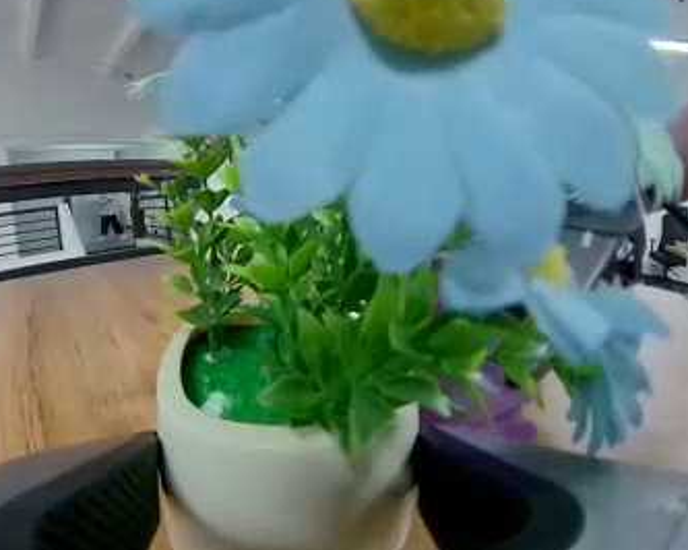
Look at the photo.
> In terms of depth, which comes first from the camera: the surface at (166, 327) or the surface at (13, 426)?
That would be the surface at (13, 426).
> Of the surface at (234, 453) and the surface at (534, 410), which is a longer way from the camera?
The surface at (534, 410) is deeper.
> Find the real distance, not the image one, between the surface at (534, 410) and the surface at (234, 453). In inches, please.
Best guess: 8.4 inches.
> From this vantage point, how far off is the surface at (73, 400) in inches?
6.2 inches.
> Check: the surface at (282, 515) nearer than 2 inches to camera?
no
